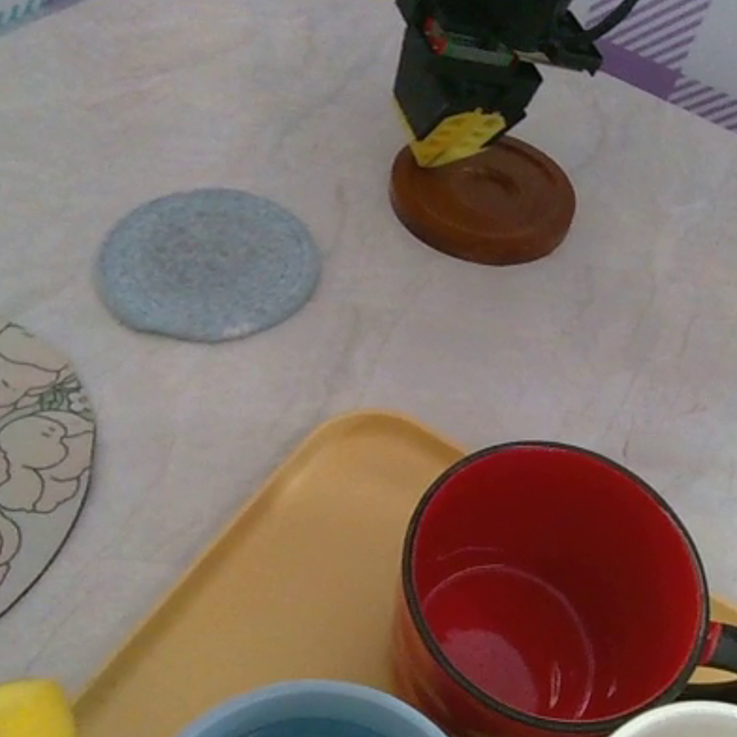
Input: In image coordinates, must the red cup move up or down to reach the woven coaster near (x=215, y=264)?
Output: up
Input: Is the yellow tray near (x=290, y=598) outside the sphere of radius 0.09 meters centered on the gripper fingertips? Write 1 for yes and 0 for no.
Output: 1
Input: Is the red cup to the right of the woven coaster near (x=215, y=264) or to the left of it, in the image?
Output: right
